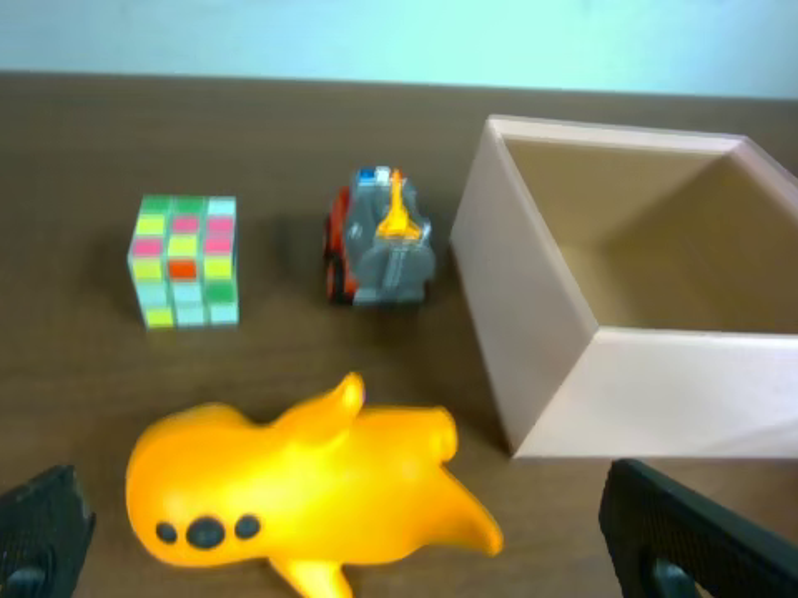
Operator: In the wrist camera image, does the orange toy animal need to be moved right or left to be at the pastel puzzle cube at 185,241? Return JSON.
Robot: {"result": "left"}
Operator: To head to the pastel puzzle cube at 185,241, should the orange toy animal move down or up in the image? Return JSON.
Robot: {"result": "up"}
